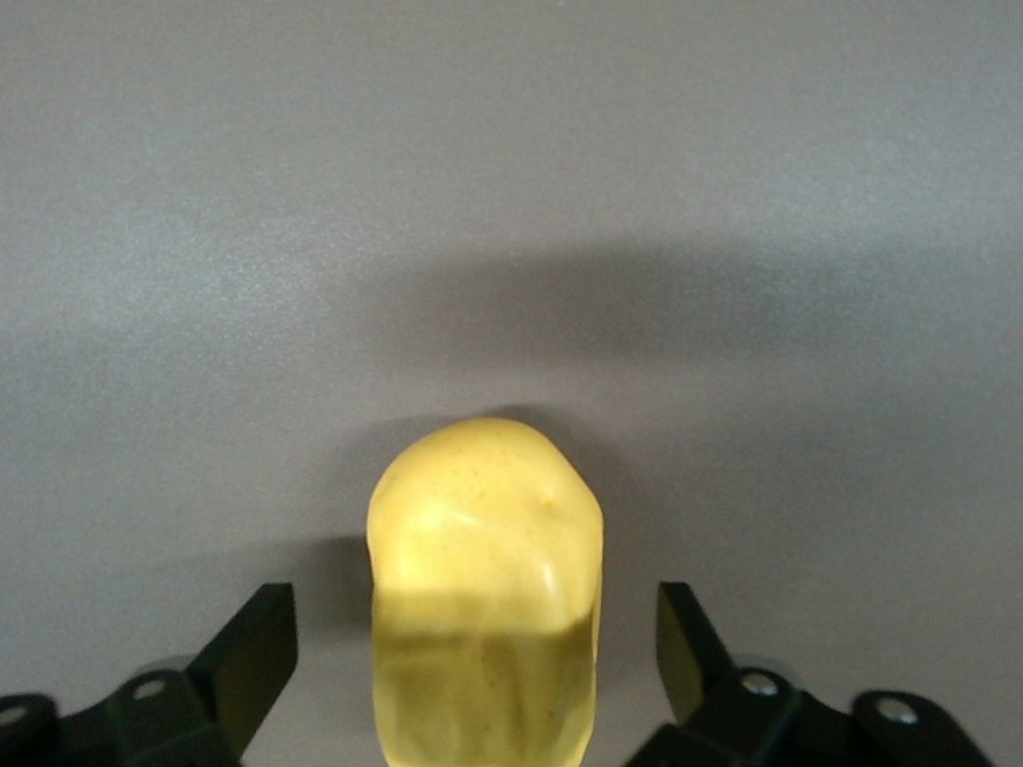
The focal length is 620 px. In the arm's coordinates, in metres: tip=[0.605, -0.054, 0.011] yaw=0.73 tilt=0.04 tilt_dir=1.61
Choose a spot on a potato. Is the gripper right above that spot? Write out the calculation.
Potato: at (483, 601)
Where the gripper would land: (477, 624)
Error right in the picture ~ 0.003 m
Error up in the picture ~ 0.019 m
Picture right, in the arm's axes = (cos(yaw), sin(yaw)) = (cos(0.73), sin(0.73)) = (0.745, 0.667)
Picture up, in the arm's axes = (-sin(yaw), cos(yaw)) = (-0.667, 0.745)
Move = error right * picture right + error up * picture up = 0.003 * (0.745, 0.667) + 0.019 * (-0.667, 0.745) = (-0.010, 0.016) m
New position = tip + move = (0.605, -0.054) + (-0.010, 0.016) = (0.595, -0.038) m
Distance to move = sqrt((-0.010)**2 + 0.016**2) = 0.019 m
Lined up (within 0.02 m)? 0.019 < 0.02, so yes
